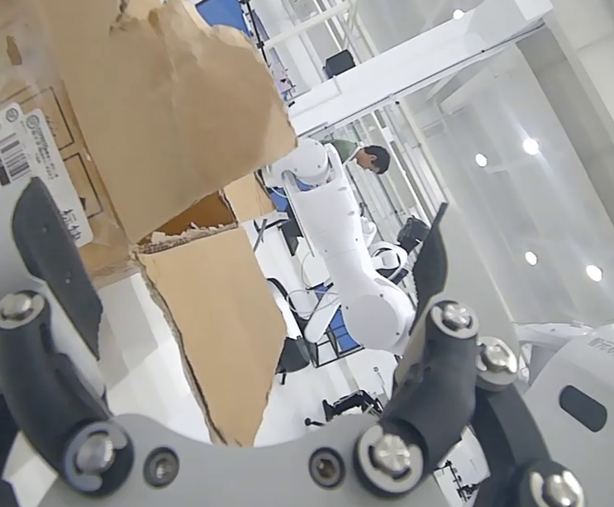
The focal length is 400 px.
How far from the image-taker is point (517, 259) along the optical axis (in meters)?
6.337

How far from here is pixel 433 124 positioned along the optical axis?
6.737 m

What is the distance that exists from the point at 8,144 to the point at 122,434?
18.7 centimetres

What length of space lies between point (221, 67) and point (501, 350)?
111 mm

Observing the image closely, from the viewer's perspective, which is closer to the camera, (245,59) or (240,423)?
(245,59)

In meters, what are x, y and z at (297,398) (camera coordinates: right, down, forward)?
(-0.089, 1.234, 3.641)

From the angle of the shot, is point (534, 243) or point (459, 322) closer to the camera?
point (459, 322)

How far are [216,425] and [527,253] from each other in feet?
22.681

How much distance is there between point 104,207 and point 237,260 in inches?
8.10

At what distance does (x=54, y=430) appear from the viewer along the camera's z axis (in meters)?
0.065

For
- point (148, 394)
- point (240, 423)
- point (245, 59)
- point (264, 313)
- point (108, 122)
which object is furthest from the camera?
point (148, 394)

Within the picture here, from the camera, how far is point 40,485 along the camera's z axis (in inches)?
10.50

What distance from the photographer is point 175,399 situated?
19.92 inches

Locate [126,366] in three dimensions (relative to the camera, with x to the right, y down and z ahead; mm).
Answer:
(-197, 126, 431)

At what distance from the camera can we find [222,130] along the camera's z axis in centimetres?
13.3

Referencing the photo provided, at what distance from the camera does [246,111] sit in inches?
5.14

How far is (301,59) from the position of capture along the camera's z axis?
6076 millimetres

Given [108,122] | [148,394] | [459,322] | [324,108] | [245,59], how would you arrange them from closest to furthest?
[459,322] → [245,59] → [108,122] → [148,394] → [324,108]

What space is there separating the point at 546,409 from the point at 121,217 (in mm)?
454

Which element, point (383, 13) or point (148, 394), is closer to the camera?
point (148, 394)

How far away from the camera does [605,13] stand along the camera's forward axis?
13.259 feet

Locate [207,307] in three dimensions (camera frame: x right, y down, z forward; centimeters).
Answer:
(-6.2, 3.4, 24.8)

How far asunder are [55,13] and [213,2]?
11.553ft
